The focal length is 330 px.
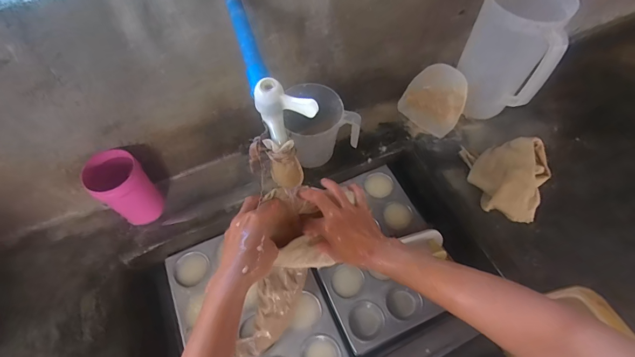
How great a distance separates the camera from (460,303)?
1.209 feet

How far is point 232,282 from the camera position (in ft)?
1.095

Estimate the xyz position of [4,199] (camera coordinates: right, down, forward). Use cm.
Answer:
(-54.9, 3.7, 58.5)

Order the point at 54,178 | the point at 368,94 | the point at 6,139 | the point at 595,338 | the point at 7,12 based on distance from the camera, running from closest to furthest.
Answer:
1. the point at 595,338
2. the point at 7,12
3. the point at 6,139
4. the point at 54,178
5. the point at 368,94

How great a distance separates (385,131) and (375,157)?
0.236ft

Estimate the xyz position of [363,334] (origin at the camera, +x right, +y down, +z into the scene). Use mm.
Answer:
(82, 279, 597)

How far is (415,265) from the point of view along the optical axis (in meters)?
0.394

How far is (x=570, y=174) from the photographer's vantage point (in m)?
0.702

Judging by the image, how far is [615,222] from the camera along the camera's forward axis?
0.644 meters

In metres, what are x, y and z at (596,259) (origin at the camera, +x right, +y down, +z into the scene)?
(0.507, 0.147, 0.606)

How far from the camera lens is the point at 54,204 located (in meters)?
0.638

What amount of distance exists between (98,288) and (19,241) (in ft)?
0.686

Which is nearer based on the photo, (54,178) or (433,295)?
(433,295)

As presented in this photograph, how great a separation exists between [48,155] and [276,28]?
1.384 feet

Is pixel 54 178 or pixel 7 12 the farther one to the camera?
pixel 54 178

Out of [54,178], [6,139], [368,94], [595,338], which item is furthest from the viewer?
[368,94]

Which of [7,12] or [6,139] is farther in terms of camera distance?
[6,139]

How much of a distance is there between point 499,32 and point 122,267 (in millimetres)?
815

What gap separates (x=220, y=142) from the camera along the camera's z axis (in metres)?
0.682

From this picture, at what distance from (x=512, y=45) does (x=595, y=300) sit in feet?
1.470

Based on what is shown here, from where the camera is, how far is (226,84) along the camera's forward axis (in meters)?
0.572

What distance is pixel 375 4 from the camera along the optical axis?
1.898 feet

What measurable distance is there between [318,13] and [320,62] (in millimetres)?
102
